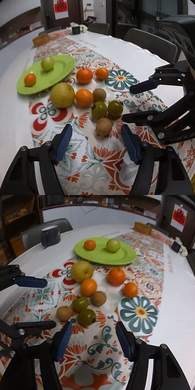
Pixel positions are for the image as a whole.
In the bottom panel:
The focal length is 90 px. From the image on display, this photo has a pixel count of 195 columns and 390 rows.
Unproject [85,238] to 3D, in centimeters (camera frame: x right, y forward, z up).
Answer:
(-5.8, 40.5, 27.4)

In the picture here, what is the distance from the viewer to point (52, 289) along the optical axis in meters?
0.20

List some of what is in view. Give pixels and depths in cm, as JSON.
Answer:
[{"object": "dark blue mug", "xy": [50, 235], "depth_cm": 31.0}, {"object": "green plate", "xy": [122, 258], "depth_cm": 28.2}, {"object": "yellow pear", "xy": [81, 271], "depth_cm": 18.1}]

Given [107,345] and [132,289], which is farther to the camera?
[132,289]

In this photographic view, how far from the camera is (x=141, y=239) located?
51.5 centimetres

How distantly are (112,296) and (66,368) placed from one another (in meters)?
0.17

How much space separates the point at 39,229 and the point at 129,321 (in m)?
0.65

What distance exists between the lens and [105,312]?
171 millimetres

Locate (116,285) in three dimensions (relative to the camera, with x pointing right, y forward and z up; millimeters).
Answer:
(43, 206, 16)

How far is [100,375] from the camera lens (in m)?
0.10

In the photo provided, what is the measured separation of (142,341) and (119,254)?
295 mm

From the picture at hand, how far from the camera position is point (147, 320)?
0.540 feet

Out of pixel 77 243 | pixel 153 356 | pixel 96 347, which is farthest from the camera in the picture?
pixel 77 243

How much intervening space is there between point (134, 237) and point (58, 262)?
520mm

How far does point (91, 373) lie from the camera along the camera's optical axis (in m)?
0.10

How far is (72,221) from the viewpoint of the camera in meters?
0.91

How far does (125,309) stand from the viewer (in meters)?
0.18

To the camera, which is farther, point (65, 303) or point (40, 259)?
point (40, 259)
